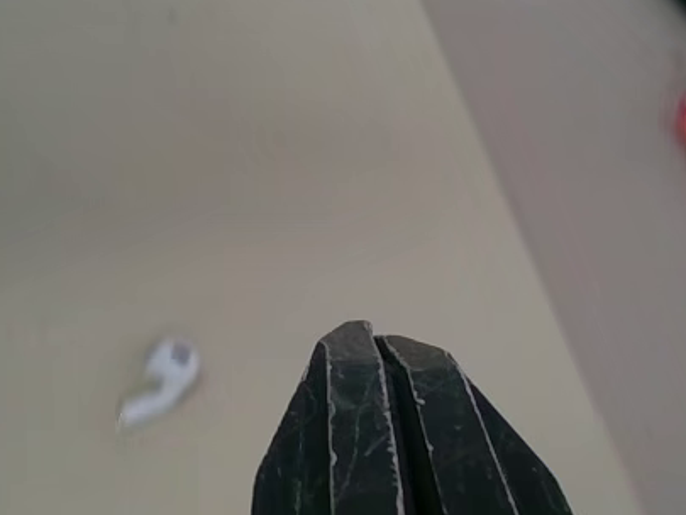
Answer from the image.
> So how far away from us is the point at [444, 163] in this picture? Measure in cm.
29.5 centimetres
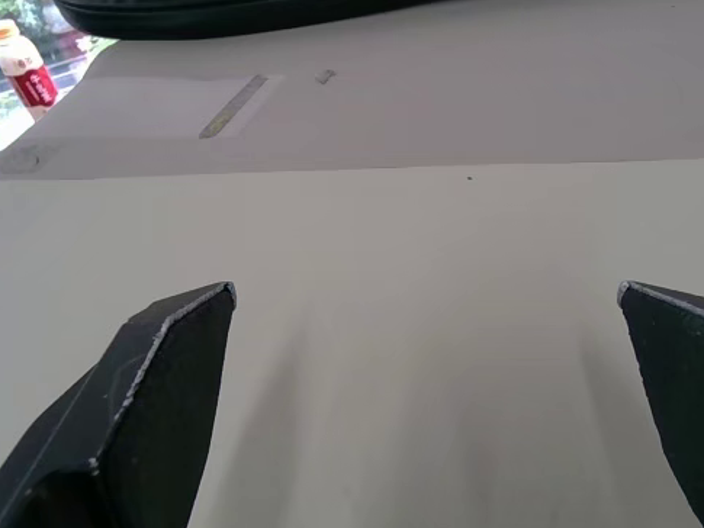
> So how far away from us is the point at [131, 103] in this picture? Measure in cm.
29.4 centimetres
